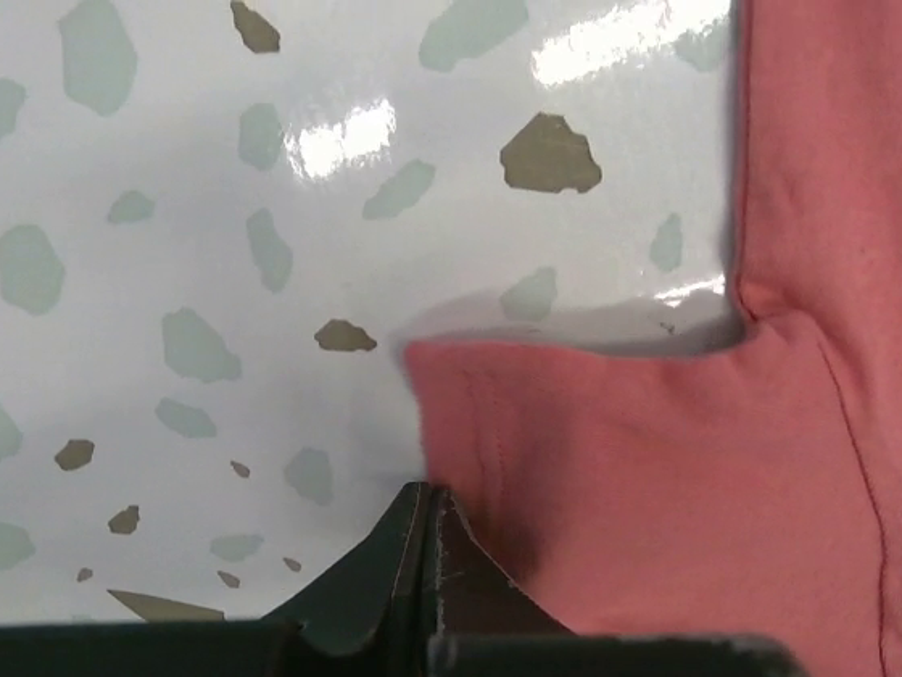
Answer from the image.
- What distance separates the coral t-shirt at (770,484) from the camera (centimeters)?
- roughly 14.4 cm
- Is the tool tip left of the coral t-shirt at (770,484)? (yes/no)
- yes
